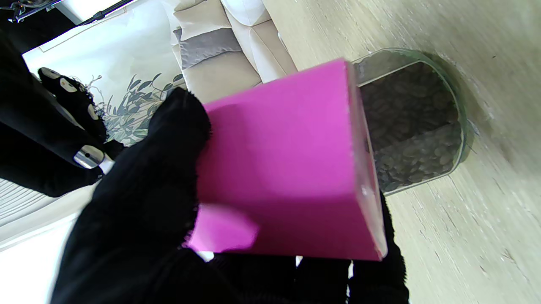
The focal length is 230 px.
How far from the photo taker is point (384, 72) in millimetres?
164

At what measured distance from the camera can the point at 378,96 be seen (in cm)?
15.6

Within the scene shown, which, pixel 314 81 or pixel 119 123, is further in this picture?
pixel 119 123

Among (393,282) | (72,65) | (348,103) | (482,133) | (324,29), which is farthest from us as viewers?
(72,65)

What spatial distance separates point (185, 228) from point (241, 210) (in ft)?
0.082

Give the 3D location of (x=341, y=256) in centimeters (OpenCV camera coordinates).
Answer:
(3.1, 3.9, 8.8)

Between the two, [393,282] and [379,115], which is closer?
[393,282]

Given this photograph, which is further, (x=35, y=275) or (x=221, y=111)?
(x=35, y=275)

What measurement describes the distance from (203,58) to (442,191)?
705 millimetres

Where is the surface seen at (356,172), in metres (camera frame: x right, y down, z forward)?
(0.029, 0.005, 0.071)

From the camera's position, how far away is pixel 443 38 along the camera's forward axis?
0.150 m

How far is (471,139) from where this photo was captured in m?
0.160

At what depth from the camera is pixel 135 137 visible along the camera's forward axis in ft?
2.050

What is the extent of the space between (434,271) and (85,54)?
1.153m

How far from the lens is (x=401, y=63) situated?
0.164 meters

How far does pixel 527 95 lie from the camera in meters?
0.115

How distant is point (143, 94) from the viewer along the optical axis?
0.693 metres

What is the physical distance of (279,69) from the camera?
65.5cm

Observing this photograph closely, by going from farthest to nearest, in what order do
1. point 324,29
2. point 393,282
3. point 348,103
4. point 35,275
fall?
1. point 35,275
2. point 324,29
3. point 393,282
4. point 348,103

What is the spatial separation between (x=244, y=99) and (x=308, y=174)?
4.7 centimetres

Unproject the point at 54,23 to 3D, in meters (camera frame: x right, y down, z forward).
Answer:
(-2.401, -1.539, 2.618)

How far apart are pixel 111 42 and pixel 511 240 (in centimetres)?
110.8

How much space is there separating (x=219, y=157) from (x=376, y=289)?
0.290 ft
